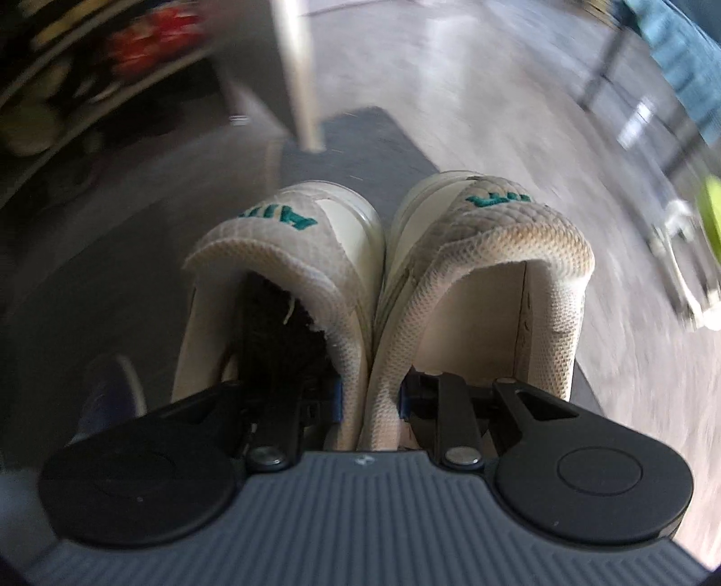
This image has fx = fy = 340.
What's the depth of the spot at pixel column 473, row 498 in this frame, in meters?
It's roughly 0.044 meters from the lens.
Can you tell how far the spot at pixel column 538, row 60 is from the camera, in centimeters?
78.1 centimeters.
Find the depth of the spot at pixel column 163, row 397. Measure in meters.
0.355 meters from the camera.
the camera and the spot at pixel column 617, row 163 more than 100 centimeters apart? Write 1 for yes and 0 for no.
0
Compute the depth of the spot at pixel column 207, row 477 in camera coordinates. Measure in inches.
The spot at pixel column 207, row 477 sits about 1.8 inches away.
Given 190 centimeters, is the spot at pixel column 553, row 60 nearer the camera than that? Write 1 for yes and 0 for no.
1
